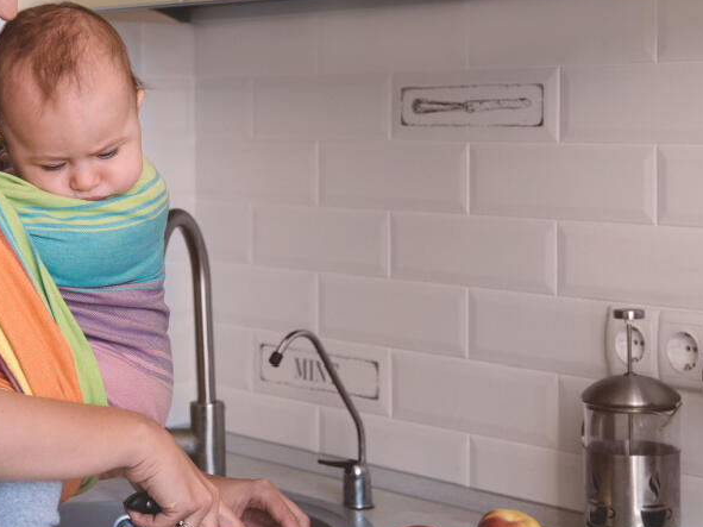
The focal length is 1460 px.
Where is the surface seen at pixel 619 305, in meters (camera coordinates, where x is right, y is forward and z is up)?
(0.31, 1.72, -0.05)

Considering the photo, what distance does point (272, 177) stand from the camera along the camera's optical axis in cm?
214

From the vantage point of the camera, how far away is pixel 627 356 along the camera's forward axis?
167 cm

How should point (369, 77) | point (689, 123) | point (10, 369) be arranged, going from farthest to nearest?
1. point (369, 77)
2. point (689, 123)
3. point (10, 369)

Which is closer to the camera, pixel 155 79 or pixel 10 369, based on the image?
pixel 10 369

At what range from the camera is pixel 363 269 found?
2.02 metres

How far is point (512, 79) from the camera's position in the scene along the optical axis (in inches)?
71.4

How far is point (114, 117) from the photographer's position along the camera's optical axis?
4.08 ft

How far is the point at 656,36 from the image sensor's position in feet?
5.45

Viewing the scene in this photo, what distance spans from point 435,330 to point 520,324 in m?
0.14

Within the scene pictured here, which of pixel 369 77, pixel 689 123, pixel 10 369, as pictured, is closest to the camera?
pixel 10 369

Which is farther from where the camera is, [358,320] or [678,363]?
[358,320]

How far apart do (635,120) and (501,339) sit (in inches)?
12.9

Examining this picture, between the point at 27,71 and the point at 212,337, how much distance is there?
2.63ft

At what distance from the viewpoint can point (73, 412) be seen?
3.69ft

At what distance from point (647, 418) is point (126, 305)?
627mm

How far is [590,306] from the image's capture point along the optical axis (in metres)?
1.75

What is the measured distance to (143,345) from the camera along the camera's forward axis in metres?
1.33

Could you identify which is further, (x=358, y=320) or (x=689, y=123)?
(x=358, y=320)

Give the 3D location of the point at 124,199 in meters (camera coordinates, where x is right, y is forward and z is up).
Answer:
(-0.20, 1.28, 0.06)

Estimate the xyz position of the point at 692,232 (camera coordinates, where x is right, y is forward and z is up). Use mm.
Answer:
(370, 1647, 33)

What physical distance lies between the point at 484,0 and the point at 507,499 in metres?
0.62

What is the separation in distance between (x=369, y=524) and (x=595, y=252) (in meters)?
0.42
